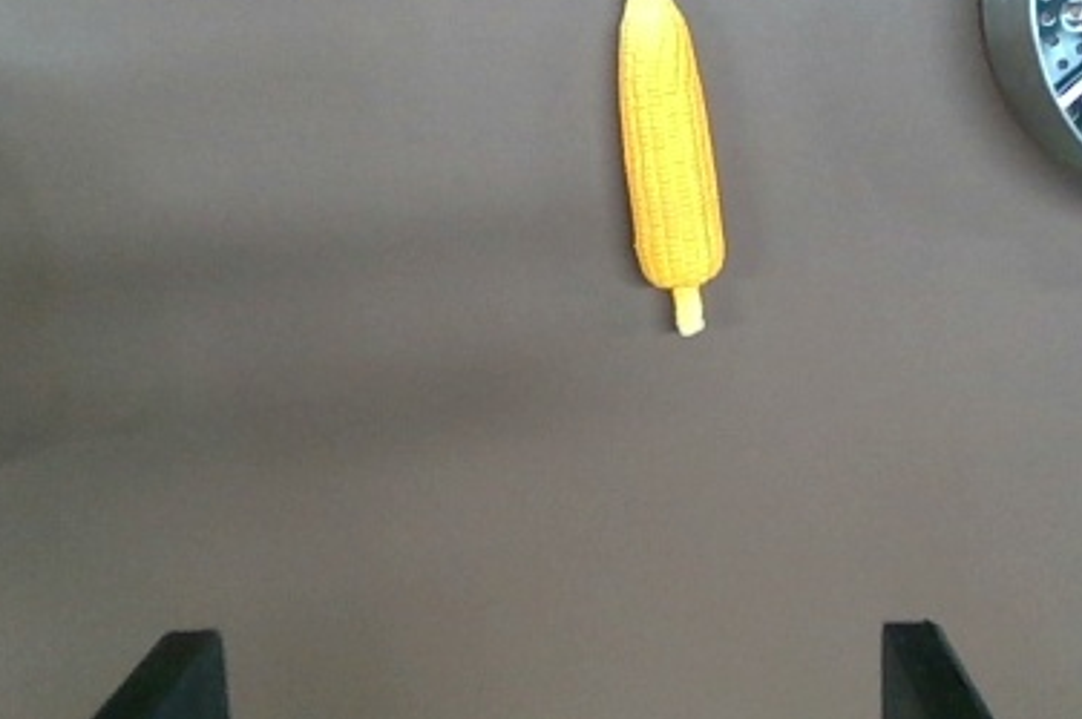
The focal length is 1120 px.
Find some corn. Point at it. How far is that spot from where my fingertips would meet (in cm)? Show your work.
Where the fingertips would meet: pixel (558, 642), depth ≈ 16.4 cm
Corn: pixel (671, 182), depth ≈ 60.1 cm
Forward = object depth − fingertip depth = 60.1 − 16.4 = 43.7 cm
Right of the fingertips ≈ 3.2 cm
Down from the fingertips ≈ -8.9 cm
Total distance = √(forward² + right² + down²) = √(43.7² + 3.2² + (-8.9)²) = 44.7 cm
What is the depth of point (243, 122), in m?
0.639
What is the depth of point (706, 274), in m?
0.614
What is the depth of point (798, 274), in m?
0.655
